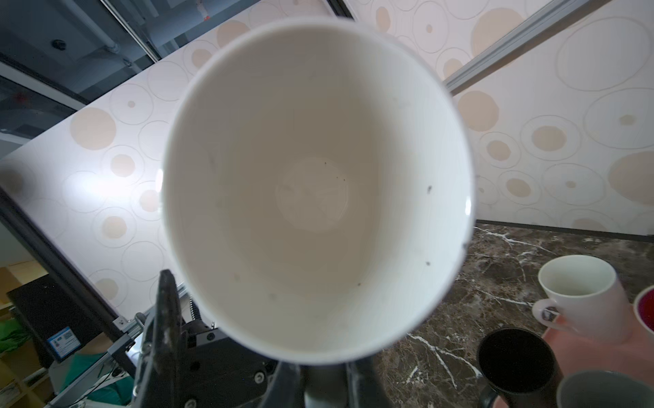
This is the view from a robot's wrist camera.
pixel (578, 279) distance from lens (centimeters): 35.8
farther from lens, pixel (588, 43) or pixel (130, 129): pixel (130, 129)
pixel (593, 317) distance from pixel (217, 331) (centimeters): 47.4
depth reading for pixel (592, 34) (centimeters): 35.0
